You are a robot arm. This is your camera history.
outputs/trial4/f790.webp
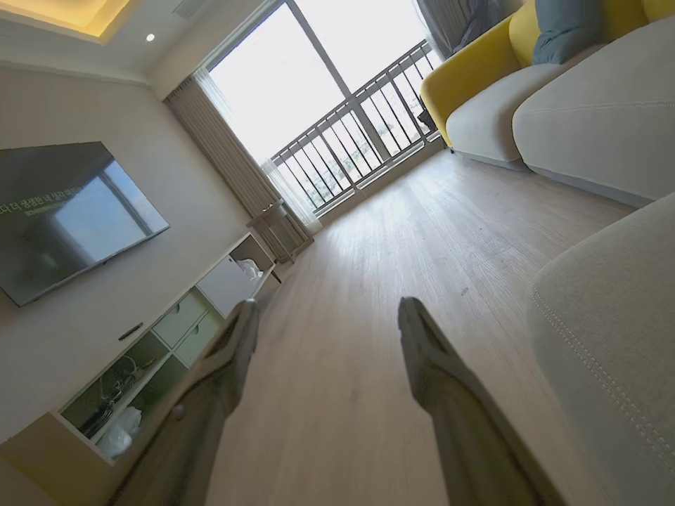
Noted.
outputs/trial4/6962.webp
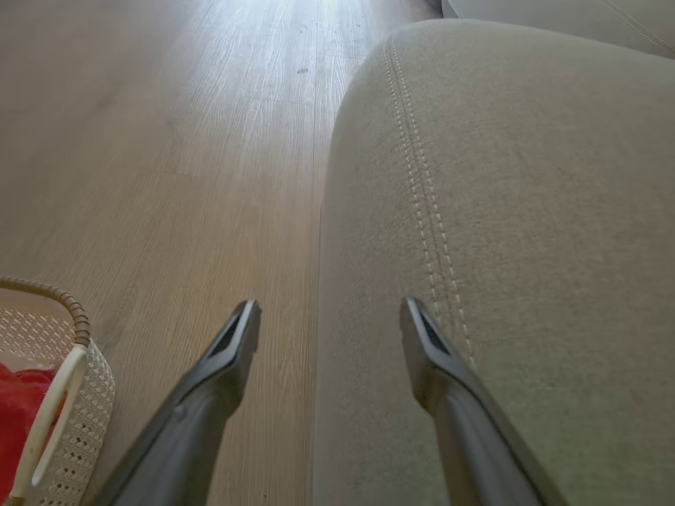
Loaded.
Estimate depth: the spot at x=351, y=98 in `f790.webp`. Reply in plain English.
The spot at x=351, y=98 in `f790.webp` is at a depth of 3.43 metres.
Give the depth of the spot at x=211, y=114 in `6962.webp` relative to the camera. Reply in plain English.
The spot at x=211, y=114 in `6962.webp` is at a depth of 0.76 metres.
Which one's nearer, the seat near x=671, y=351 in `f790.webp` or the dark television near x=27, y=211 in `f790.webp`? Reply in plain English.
Between the dark television near x=27, y=211 in `f790.webp` and the seat near x=671, y=351 in `f790.webp`, the nearer to the camera turns out to be the seat.
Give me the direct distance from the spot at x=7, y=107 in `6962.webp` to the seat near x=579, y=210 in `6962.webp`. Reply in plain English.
In the real scene, the spot at x=7, y=107 in `6962.webp` and the seat near x=579, y=210 in `6962.webp` are separated by 1.01 metres, point to point.
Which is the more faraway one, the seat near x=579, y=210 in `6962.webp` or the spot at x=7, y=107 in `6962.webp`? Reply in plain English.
Looking at the seat near x=579, y=210 in `6962.webp` and the spot at x=7, y=107 in `6962.webp`, the one further back is the spot at x=7, y=107 in `6962.webp`.
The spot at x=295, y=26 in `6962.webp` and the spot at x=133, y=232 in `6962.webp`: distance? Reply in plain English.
The distance of the spot at x=295, y=26 in `6962.webp` from the spot at x=133, y=232 in `6962.webp` is about 0.91 metres.
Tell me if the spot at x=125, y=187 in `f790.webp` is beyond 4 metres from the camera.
no
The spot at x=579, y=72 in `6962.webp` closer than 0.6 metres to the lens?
yes
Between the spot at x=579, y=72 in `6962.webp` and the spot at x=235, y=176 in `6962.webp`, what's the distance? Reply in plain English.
The estimated distance from the spot at x=235, y=176 in `6962.webp` to the spot at x=579, y=72 in `6962.webp` is 0.54 metres.
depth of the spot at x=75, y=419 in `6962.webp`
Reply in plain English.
Measured from the camera, the spot at x=75, y=419 in `6962.webp` is 0.27 metres away.
